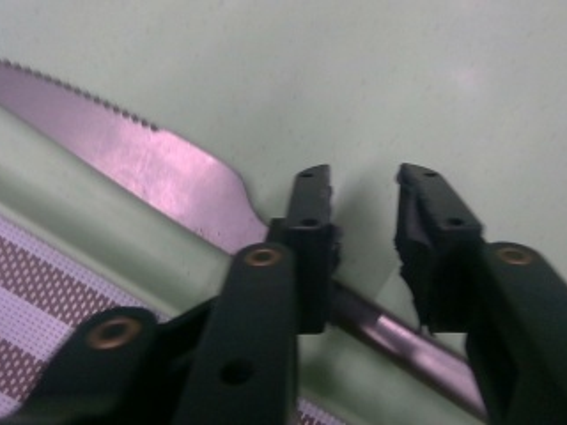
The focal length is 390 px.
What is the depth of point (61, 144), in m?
0.11
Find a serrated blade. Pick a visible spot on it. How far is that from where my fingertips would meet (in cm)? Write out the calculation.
Where the fingertips would meet: at (372, 219), depth ~ 11.2 cm
Serrated blade: at (170, 172), depth ~ 11.6 cm
Forward = object depth - fingertip depth = 11.6 - 11.2 = 0.4 cm
Right of the fingertips ~ -6.0 cm
Down from the fingertips ~ -1.4 cm
Straight-line distance = sqrt(forward**2 + right**2 + down**2) = sqrt(0.4**2 + (-6.0)**2 + (-1.4)**2) = 6.2 cm
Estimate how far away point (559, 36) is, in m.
0.13
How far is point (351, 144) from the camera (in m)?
0.12
